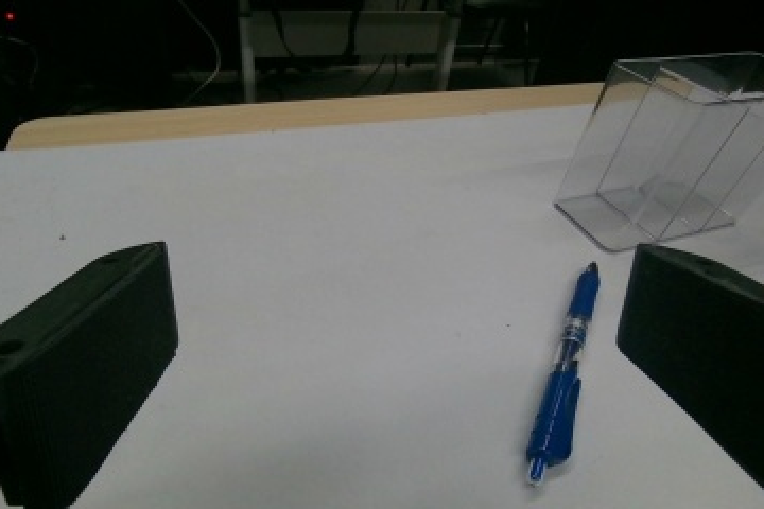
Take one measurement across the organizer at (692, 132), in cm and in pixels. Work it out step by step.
Physical size ≈ 15.7 cm
Opposite edges: (592, 236), (751, 54)
Size in the image = √((751 − 592)² + (236 − 54)²) = 242 px
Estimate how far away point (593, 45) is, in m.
1.21
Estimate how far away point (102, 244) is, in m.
0.26
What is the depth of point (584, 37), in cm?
122.9
